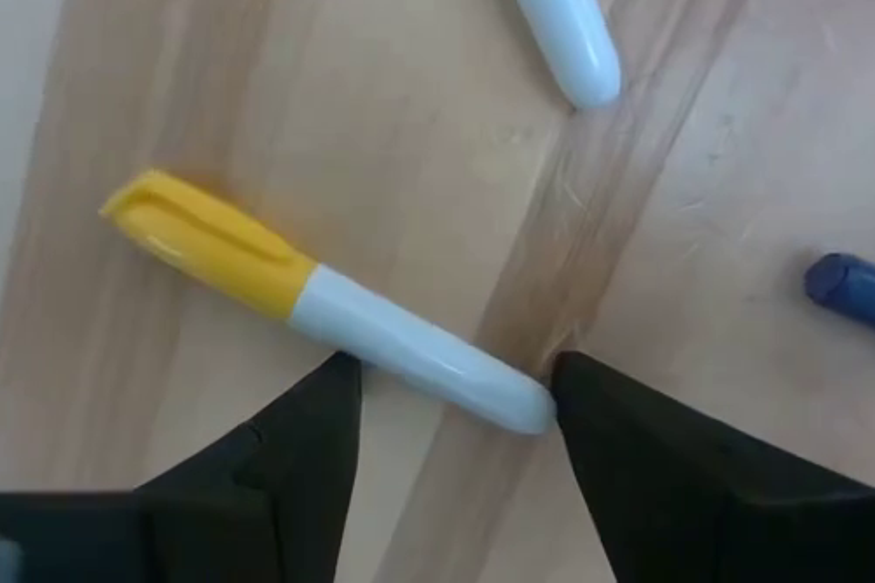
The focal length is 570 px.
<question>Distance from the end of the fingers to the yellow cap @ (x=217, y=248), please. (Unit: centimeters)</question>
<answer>From the end effector fingertips to the yellow cap @ (x=217, y=248) it is 5.1 cm.</answer>
